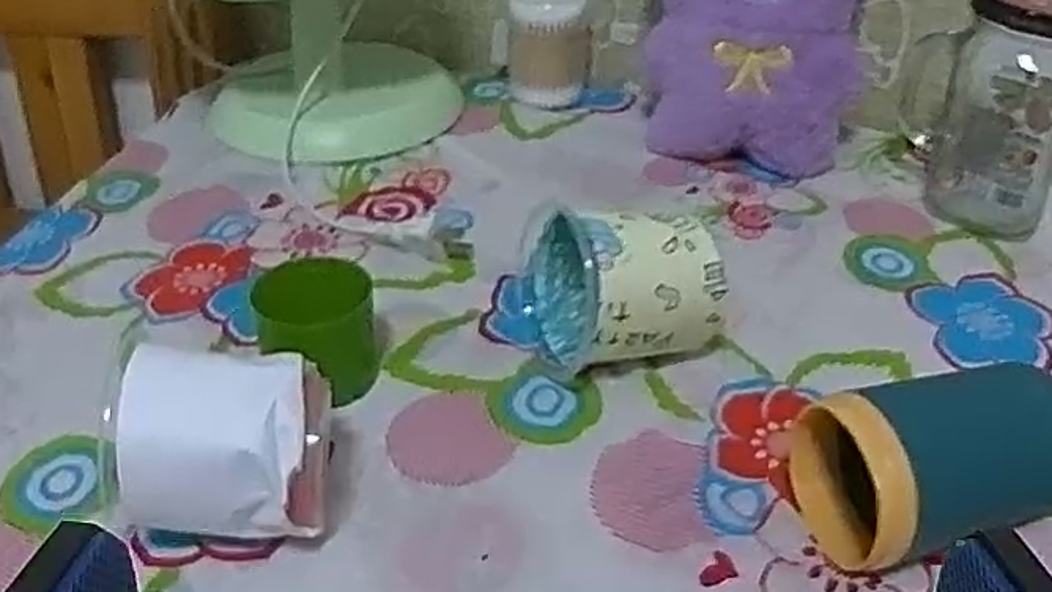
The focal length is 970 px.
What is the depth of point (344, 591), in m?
0.316
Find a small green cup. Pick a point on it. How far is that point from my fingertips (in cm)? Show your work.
Where the fingertips would meet: pixel (542, 525), depth: about 12.9 cm
Small green cup: pixel (314, 321), depth: about 40.9 cm
Ahead = object depth - fingertip depth = 40.9 - 12.9 = 28.0 cm
Right of the fingertips: about -9.6 cm
Down from the fingertips: about -0.9 cm
Straight-line distance = sqrt(ahead^2 + right^2 + down^2) = sqrt(28.0^2 + (-9.6)^2 + (-0.9)^2) = 29.6 cm
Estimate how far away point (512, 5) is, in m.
0.645
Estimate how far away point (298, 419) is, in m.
0.309
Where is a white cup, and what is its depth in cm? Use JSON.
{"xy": [211, 454], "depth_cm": 29.6}
